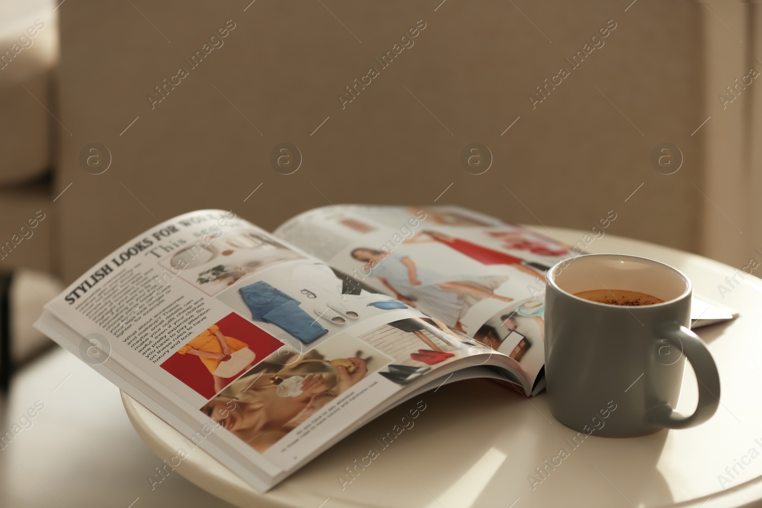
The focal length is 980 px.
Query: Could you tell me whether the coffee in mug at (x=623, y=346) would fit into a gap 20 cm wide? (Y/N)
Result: Y
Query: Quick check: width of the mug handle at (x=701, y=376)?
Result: ~3.0 cm
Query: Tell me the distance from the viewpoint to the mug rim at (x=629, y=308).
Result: ~54.1 cm
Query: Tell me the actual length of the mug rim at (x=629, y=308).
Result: ~8.6 cm
